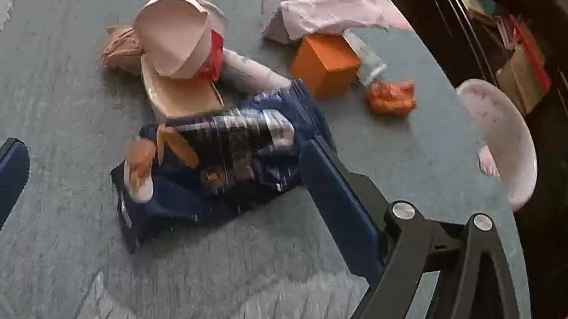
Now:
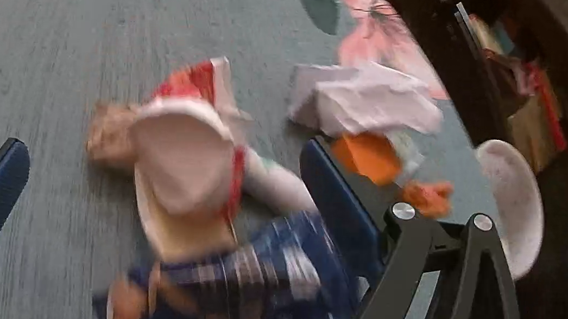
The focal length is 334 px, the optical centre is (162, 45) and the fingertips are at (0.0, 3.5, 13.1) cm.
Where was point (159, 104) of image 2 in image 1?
[153, 0]
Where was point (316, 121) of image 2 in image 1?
[285, 34]
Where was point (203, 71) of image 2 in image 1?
out of view
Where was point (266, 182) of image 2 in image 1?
[244, 69]
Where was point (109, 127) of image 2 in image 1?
[119, 38]
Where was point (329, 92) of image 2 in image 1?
[290, 6]
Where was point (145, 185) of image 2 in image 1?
[149, 69]
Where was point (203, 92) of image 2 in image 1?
out of view
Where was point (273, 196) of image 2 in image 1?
[252, 82]
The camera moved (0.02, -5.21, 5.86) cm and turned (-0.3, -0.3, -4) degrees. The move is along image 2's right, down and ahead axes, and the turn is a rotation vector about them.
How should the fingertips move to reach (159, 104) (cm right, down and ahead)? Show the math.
In image 1: (153, 0)
Lens distortion: small
With the camera's turn undone = (153, 0) rotated by (0.3, 0.3, 4) degrees = (158, -2)
Shift in y = -2 - 104 = -106 px
Pixels from centre = -2 - 45 = -47 px
Depth = (focal length * move down - pixels from centre * move ahead) / shift = (334 * (-5.21) - (-47) * 5.86) / (-106) = (-1740.14 - (-275.42)) / (-106) = -1464.72 / (-106) = 13.8 cm
Right of the camera = (x - centre x) * depth / focal length = (159 - 162) * 13.8 / 334 = -0.1 cm
Down from the camera = (y - centre y) * depth / focal length = (104 - 45) * 13.8 / 334 = 2.4 cm
Offset = (right, down, depth) - fingertips = (-0.1, 2.4, 13.8) - (0.0, 3.5, 13.1) = (-0.1, -1.1, 0.7) cm
Would closing now pinch that exact spot? maybe
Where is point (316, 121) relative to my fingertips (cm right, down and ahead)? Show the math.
In image 1: (285, 34)
Lens distortion: too large to triangulate
Estimated depth ~ 19.6 cm
Right of the camera ~ 10.0 cm
Down from the camera ~ 5.0 cm
Offset = (right, down, depth) - fingertips = (10.0, 5.0, 19.6) - (0.0, 3.5, 13.1) = (10.0, 1.5, 6.5) cm
Would closing now pinch that exact spot? no
